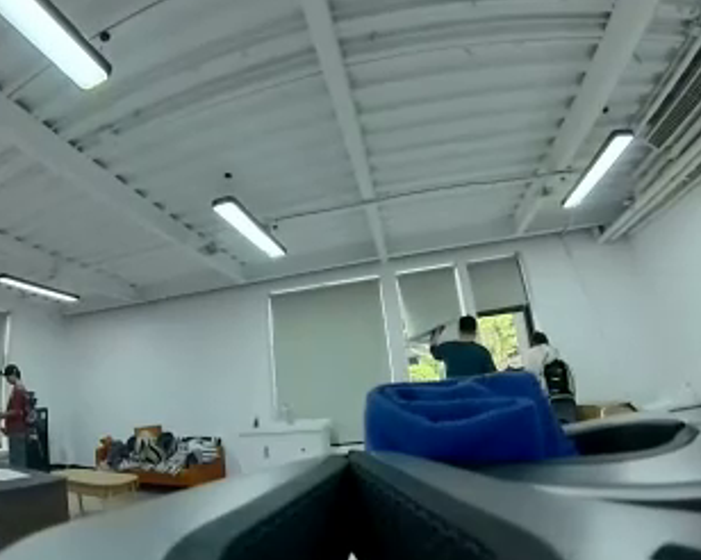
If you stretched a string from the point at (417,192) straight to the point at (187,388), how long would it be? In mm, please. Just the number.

3831

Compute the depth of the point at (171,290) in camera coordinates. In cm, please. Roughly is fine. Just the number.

462

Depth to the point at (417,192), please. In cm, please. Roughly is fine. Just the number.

316

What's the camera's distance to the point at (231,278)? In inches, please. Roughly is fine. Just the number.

172

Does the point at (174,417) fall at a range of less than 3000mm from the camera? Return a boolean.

False

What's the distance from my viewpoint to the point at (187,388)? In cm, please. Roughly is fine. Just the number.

432

